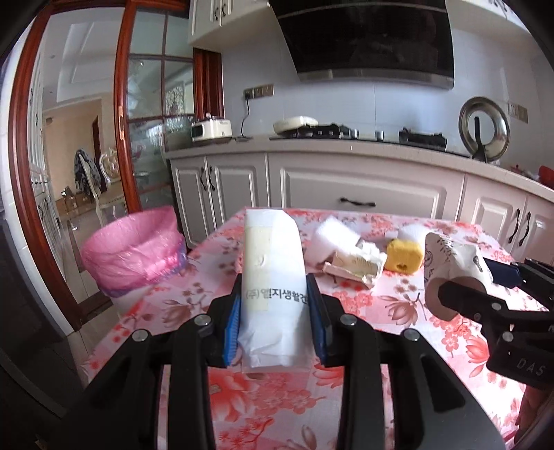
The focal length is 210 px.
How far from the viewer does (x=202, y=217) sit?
122.5 centimetres

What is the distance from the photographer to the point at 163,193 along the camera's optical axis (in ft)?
4.588

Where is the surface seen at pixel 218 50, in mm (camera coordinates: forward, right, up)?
(1222, -463, 1426)

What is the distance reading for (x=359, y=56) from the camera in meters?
0.765

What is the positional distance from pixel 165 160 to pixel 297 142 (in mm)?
1113

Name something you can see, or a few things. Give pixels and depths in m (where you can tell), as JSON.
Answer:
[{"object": "black gas hob", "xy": [332, 132], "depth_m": 0.846}, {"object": "dark range hood", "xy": [371, 38]}]

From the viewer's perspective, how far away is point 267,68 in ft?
3.895

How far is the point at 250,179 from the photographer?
91.9 cm

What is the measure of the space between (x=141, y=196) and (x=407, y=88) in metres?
1.781

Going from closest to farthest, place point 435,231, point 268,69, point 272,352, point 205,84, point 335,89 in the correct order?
point 272,352 < point 435,231 < point 335,89 < point 268,69 < point 205,84

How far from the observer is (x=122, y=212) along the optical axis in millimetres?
2630

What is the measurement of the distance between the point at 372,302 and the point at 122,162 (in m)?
1.420

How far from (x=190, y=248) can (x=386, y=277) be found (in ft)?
4.577

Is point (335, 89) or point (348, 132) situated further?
point (335, 89)

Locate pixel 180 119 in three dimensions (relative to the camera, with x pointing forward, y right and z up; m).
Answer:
(1.372, -0.732, 0.828)

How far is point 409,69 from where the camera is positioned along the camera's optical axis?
0.685m

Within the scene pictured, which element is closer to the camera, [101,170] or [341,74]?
[341,74]

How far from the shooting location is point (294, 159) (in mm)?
767
